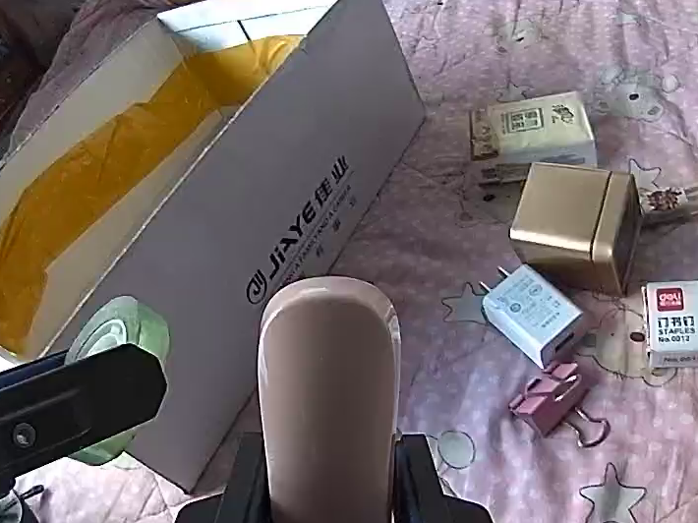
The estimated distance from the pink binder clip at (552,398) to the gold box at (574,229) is 3 inches.
